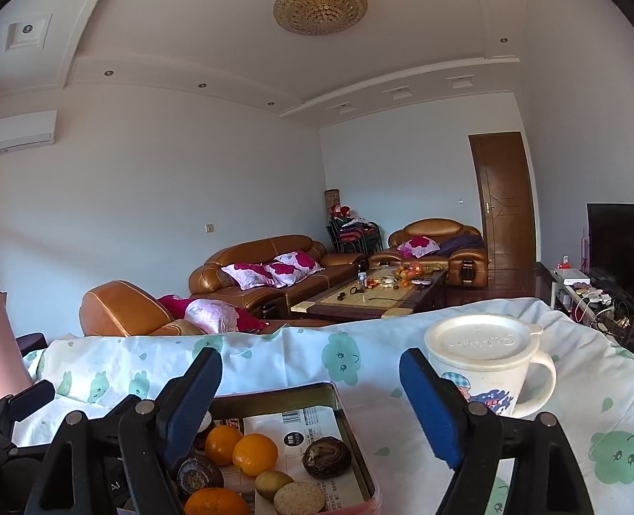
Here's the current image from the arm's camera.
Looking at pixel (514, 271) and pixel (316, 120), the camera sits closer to pixel (514, 271).
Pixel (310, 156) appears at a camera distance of 14.8 ft.
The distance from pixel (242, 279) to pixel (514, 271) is 12.5 ft.
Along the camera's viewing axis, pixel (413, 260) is 10.3 ft out.
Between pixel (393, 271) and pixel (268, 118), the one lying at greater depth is pixel (268, 118).
